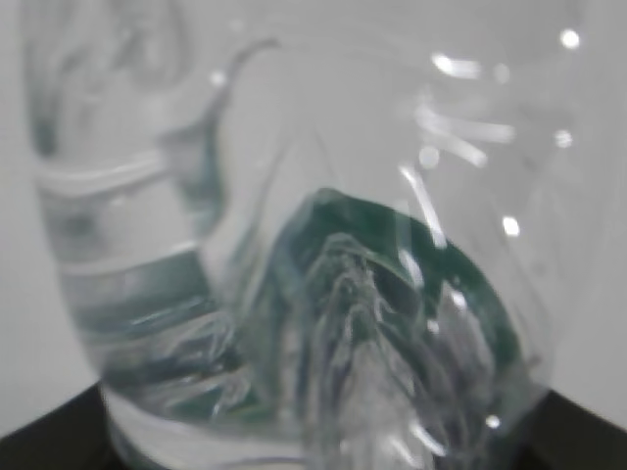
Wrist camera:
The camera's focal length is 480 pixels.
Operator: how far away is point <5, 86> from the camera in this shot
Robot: About 253 mm from the camera.
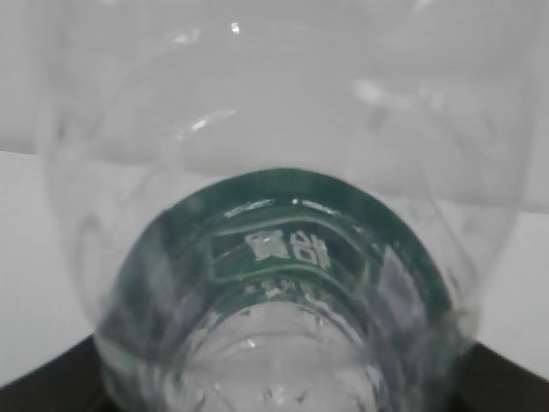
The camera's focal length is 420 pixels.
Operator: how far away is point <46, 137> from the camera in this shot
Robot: About 451 mm from the camera.
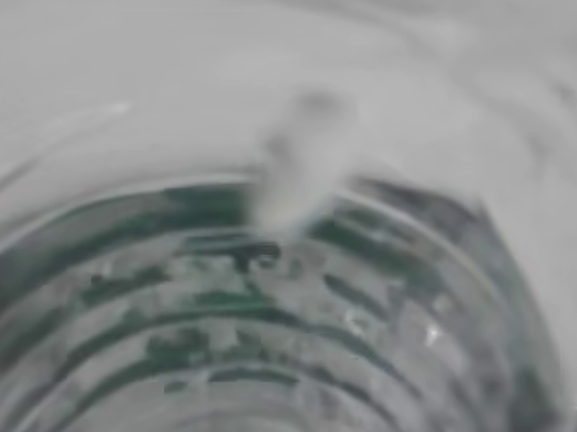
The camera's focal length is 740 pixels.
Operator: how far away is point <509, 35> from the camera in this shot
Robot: About 356 mm from the camera.
